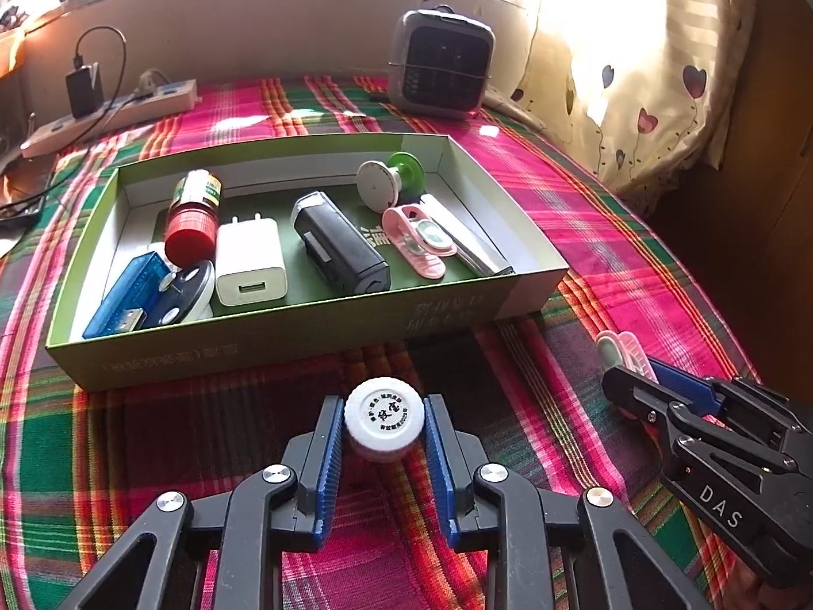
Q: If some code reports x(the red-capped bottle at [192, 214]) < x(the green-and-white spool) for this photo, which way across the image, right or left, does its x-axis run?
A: Right.
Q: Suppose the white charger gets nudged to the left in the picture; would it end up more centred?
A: No.
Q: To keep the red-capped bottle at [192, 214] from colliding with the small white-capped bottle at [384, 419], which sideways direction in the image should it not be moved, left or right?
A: Right.
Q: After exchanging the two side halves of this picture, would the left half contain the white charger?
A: No.
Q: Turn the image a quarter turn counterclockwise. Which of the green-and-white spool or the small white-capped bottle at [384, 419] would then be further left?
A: The green-and-white spool.
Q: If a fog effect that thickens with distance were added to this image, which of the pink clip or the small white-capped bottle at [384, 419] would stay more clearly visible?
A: The small white-capped bottle.
